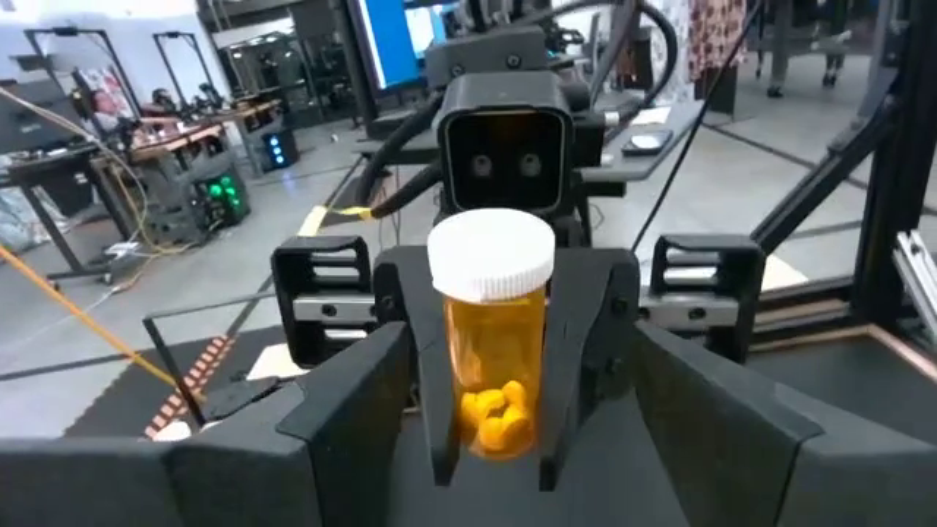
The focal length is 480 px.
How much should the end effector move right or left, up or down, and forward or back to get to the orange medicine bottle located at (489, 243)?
Left 0.7 centimetres, up 2.7 centimetres, back 0.4 centimetres
